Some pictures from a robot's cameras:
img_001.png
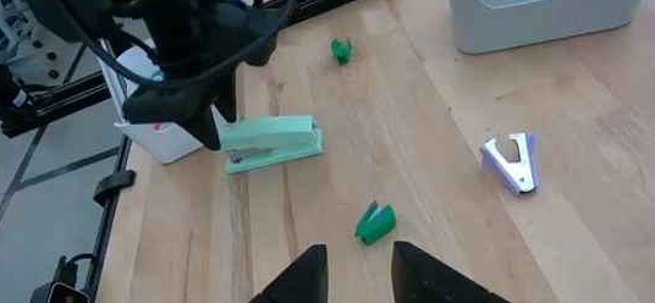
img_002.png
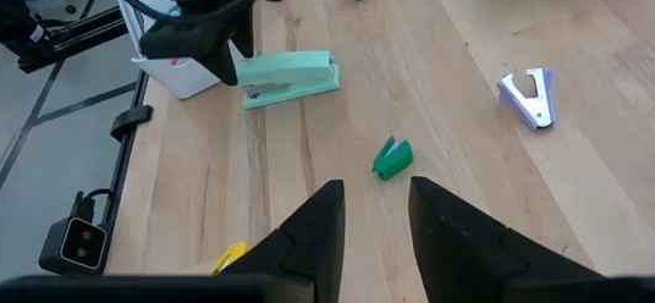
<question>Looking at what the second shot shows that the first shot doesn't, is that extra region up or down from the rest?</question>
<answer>Down</answer>
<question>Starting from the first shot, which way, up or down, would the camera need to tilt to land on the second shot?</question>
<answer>Down</answer>
